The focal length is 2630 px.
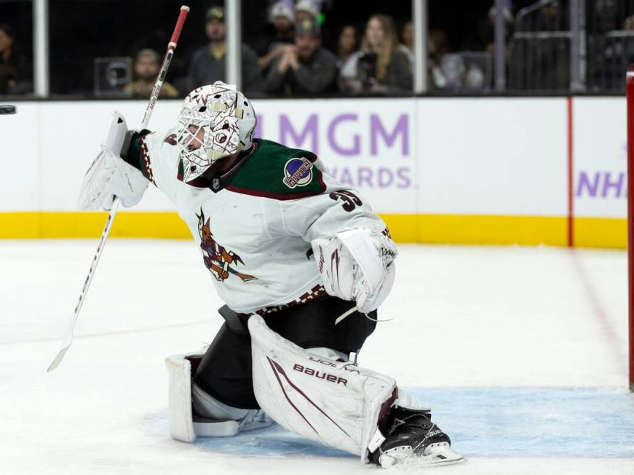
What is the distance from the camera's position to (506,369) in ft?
26.4

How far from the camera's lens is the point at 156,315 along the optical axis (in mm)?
10206

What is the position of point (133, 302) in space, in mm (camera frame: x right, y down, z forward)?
(-760, 268, 10879)

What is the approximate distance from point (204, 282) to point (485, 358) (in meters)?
3.78

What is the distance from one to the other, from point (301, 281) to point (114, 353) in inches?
108

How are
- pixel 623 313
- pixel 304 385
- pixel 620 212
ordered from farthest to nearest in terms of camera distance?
pixel 620 212 → pixel 623 313 → pixel 304 385

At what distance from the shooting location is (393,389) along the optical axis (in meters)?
5.66

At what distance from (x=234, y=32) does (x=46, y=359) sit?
7.47 m

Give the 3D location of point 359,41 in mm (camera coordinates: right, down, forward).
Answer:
(247, -1152, 15382)

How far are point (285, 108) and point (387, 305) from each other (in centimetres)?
465

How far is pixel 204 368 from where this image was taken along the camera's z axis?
20.9 feet

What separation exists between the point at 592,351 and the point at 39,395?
2.15 metres

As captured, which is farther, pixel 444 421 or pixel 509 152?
pixel 509 152

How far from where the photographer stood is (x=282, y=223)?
19.0ft

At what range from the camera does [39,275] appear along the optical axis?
12.6 m

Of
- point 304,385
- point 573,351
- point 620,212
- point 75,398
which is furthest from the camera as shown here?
point 620,212

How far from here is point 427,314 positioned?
10209 millimetres

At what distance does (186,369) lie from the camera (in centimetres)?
613

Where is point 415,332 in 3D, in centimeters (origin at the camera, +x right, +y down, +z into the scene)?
(35, 34, 940)

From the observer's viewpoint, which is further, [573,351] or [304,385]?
[573,351]

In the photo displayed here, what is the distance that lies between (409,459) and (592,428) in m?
0.92

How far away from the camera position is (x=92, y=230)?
15702 mm
